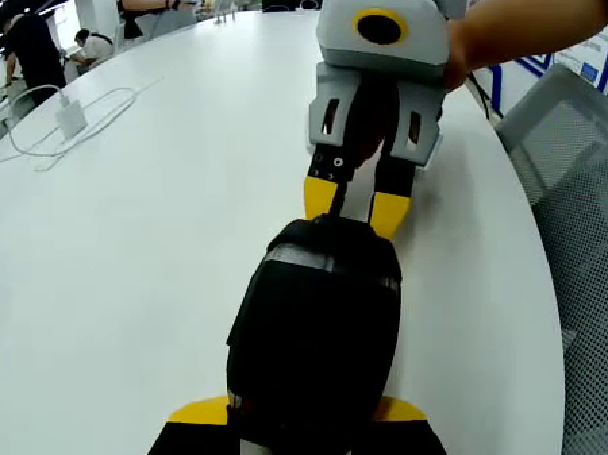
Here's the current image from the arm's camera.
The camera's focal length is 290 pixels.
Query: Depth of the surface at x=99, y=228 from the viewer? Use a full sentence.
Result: In this image, the depth of the surface at x=99, y=228 is roughly 19.9 cm.
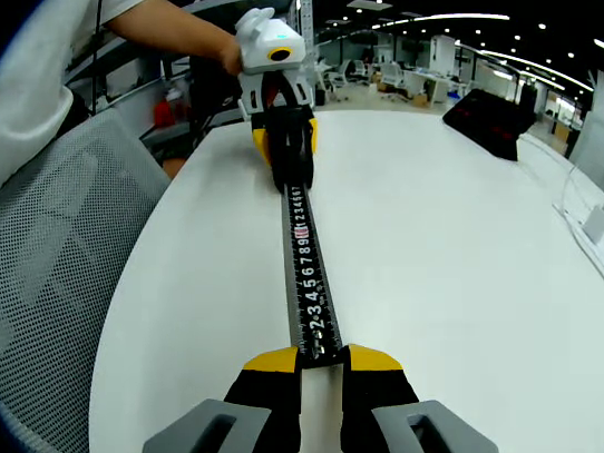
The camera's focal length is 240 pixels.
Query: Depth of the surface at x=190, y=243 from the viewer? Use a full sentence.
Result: In this image, the depth of the surface at x=190, y=243 is roughly 20.4 cm.
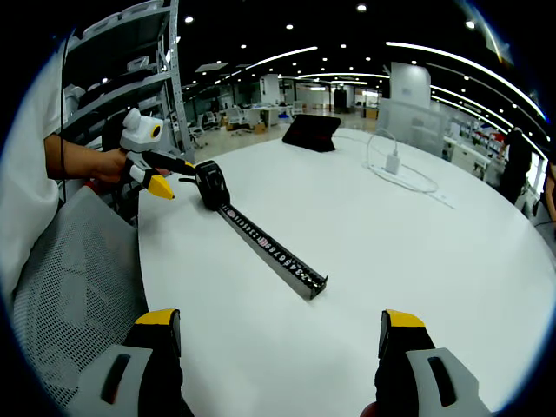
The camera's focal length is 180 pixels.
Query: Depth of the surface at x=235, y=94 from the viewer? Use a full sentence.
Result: In this image, the depth of the surface at x=235, y=94 is roughly 486.4 cm.
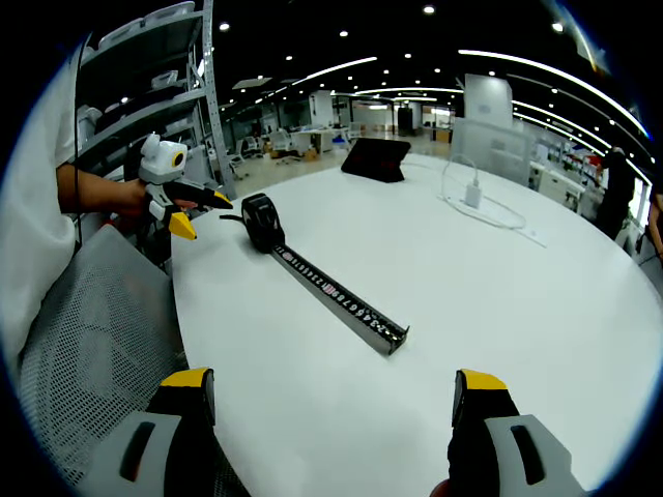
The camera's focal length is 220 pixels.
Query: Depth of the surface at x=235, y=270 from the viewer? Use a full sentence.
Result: In this image, the depth of the surface at x=235, y=270 is roughly 30.4 cm.
